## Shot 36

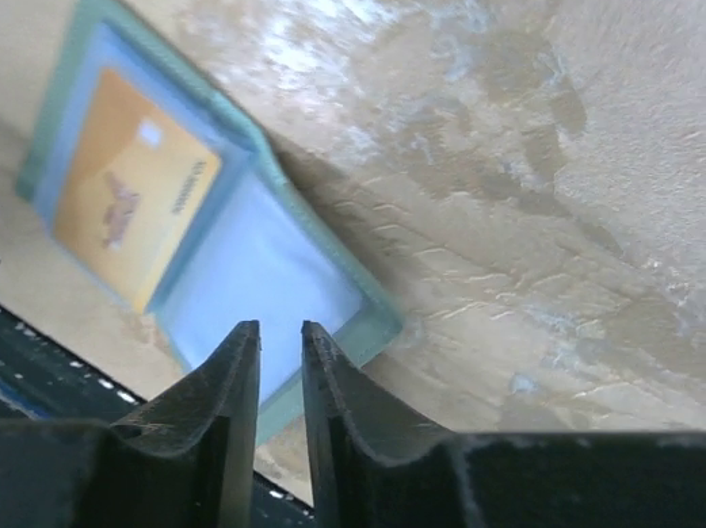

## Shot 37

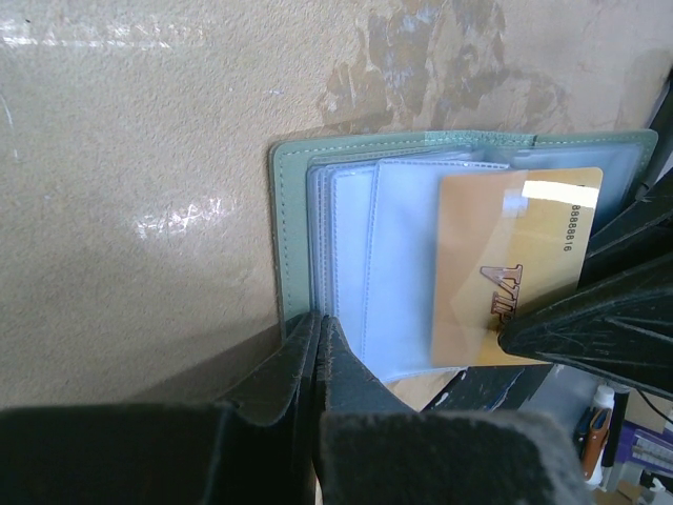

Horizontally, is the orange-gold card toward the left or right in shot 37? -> right
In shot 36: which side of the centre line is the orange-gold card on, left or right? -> left
